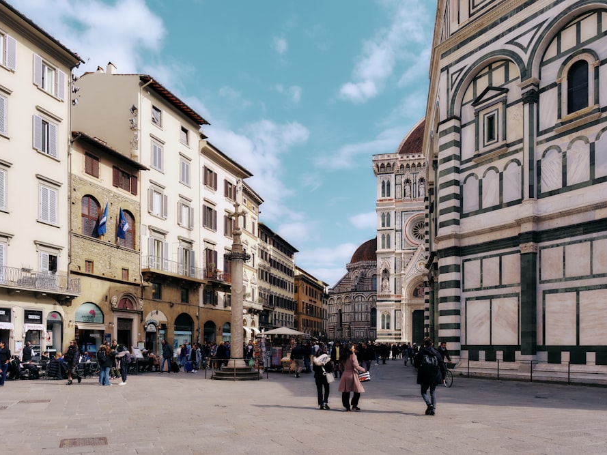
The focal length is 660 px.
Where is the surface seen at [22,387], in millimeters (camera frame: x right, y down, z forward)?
(-9196, 5236, 21586)

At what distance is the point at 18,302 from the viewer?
1132 inches

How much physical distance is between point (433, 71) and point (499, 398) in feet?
66.2

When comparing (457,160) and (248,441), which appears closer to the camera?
(248,441)

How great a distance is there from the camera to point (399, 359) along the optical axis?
6284 cm

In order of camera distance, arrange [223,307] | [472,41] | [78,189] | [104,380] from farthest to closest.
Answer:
[223,307]
[78,189]
[472,41]
[104,380]

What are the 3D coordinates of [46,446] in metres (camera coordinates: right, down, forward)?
(-3.97, 3.39, 10.20)

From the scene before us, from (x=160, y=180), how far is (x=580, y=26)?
2653 cm

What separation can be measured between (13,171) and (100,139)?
11783mm

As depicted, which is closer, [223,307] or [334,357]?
[334,357]

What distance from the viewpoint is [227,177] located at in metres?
52.5

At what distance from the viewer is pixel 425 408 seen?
14.9 m

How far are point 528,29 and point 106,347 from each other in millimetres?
19151

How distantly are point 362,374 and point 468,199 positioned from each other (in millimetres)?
14487

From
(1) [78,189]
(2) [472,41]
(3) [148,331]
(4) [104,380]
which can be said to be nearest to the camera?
(4) [104,380]

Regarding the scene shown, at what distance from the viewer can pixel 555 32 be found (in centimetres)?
2404

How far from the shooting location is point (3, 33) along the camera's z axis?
28.5 m

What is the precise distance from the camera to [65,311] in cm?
3181

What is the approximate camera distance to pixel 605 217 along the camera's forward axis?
2155 cm

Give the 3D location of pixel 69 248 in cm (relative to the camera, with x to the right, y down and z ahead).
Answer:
(-1149, 104, 3235)

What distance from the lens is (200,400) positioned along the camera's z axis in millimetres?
17560

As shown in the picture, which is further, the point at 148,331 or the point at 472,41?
the point at 148,331

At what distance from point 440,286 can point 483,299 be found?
8.19 feet
